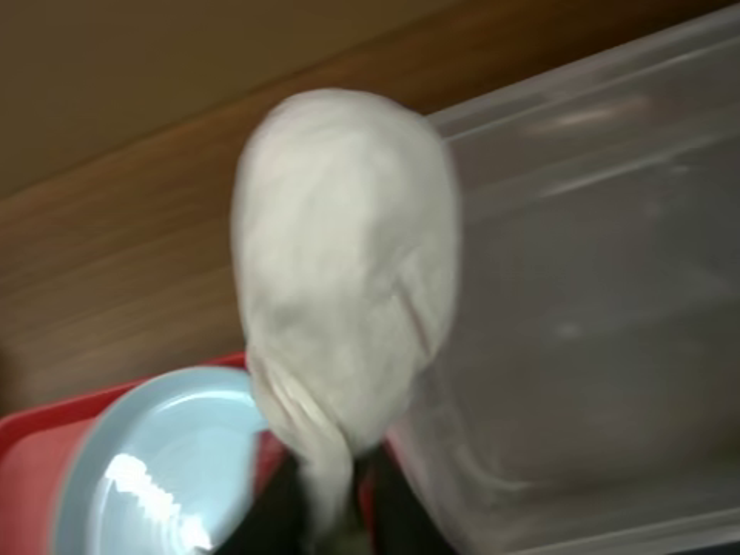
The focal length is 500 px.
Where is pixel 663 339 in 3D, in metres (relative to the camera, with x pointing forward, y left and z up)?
(0.276, -0.156, -0.033)

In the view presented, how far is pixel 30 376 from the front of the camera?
1.135 ft

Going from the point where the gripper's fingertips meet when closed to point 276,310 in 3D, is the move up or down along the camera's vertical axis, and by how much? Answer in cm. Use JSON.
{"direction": "up", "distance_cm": 2.8}

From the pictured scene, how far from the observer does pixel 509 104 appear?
1.110ft

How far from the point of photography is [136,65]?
337 mm

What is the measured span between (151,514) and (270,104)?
0.968ft

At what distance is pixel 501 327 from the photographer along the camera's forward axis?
11.54 inches

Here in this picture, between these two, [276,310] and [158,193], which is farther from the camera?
[158,193]

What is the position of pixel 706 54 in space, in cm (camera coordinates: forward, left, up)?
(31.9, -20.7, 13.7)

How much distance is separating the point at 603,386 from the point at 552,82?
0.197 meters

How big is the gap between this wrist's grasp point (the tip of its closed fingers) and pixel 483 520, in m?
0.198

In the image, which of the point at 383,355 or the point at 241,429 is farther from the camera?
the point at 241,429

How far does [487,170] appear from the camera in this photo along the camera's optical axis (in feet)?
1.056

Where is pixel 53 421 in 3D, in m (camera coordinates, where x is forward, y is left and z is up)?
(0.321, 0.213, -0.097)

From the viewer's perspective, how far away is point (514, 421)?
0.276m

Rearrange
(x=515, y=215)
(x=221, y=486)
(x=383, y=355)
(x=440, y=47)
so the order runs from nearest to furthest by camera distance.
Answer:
1. (x=383, y=355)
2. (x=221, y=486)
3. (x=515, y=215)
4. (x=440, y=47)

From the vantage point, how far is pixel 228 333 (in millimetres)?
326

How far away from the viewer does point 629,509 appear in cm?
25.2

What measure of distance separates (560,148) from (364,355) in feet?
0.882

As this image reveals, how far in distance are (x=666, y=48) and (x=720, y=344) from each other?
7.47 inches

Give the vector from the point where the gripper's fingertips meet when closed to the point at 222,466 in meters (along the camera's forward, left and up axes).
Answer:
(0.196, 0.081, -0.077)

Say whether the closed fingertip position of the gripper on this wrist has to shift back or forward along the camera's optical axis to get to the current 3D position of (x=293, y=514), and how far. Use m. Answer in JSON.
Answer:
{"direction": "back", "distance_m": 0.028}

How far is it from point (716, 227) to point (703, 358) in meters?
0.075

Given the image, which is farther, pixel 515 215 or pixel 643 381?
pixel 515 215

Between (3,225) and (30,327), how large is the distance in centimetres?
10.2

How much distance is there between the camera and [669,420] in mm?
263

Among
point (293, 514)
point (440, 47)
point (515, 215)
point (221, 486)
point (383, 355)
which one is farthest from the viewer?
point (440, 47)
